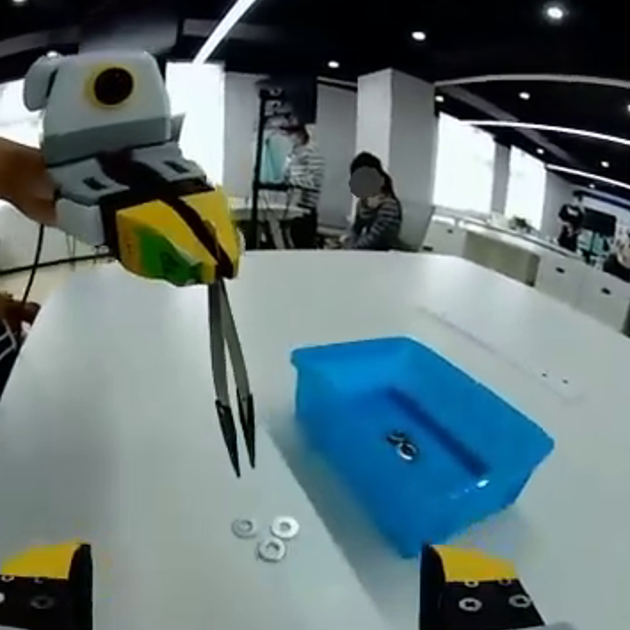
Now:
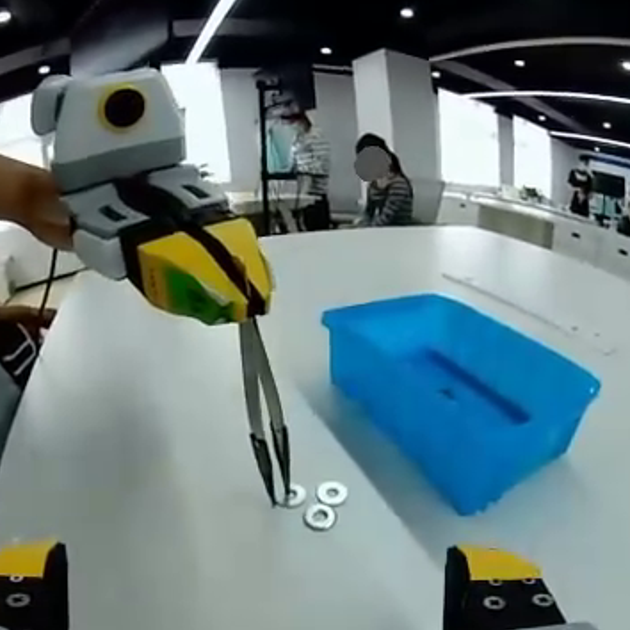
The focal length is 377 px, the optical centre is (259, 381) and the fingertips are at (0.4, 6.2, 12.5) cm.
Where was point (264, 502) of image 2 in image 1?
[221, 527]
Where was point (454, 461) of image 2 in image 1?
[402, 507]
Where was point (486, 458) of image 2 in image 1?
[433, 506]
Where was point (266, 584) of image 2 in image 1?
[218, 605]
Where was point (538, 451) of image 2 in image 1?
[485, 503]
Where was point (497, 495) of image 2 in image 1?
[441, 542]
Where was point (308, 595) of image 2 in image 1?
[256, 620]
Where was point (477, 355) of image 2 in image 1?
[439, 401]
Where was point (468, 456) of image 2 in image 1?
[417, 503]
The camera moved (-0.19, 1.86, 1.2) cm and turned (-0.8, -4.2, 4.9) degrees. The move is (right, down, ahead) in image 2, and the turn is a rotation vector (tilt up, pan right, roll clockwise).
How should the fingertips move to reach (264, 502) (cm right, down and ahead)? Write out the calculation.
Same point in image 1: (221, 527)
Lens distortion: too large to triangulate
Depth ≈ 18.5 cm
Right of the camera ≈ 0.2 cm
Down from the camera ≈ 6.2 cm
Offset = (right, down, depth) − fingertips = (0.2, 6.2, 18.5) − (0.4, 6.2, 12.5) = (-0.2, 0.0, 6.0) cm
If I closed now, would that point be between the fingertips? no
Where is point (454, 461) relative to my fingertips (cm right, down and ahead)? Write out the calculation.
Same point in image 1: (402, 507)
Lens distortion: too large to triangulate
Depth ≈ 16.2 cm
Right of the camera ≈ 9.4 cm
Down from the camera ≈ 3.9 cm
Offset = (right, down, depth) − fingertips = (9.4, 3.9, 16.2) − (0.4, 6.2, 12.5) = (9.0, -2.3, 3.7) cm
If I closed now, would that point be between the fingertips? no
